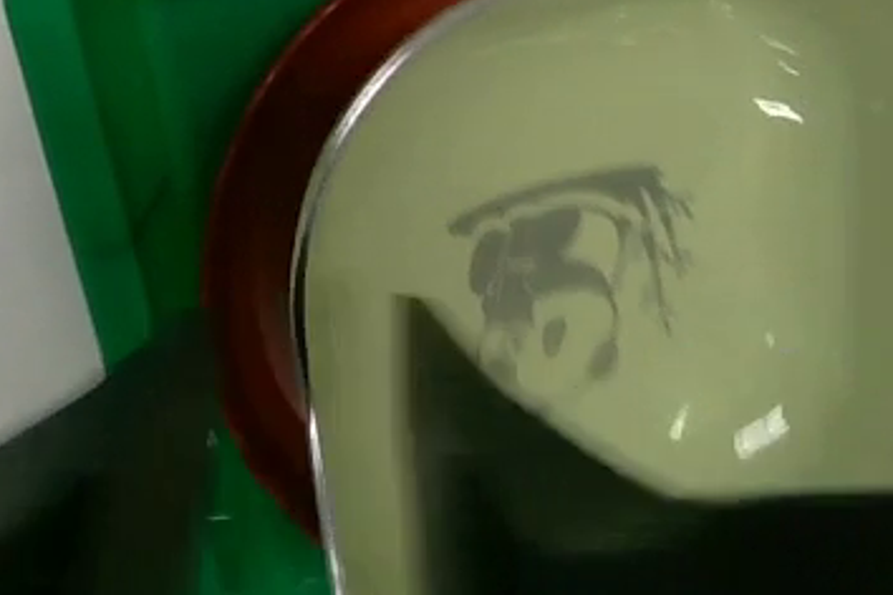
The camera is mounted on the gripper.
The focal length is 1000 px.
Looking from the gripper camera, is the sage green plate located at <639, 316> or the red-orange plate located at <256, 263> the one farther from the fingertips? Answer: the sage green plate
Can you tell if your hand is to the right of the green bin located at <97, 11>? Answer: yes
When the sage green plate located at <639, 316> is moved to the green bin located at <97, 11>, is the motion up or down in the image? Answer: up
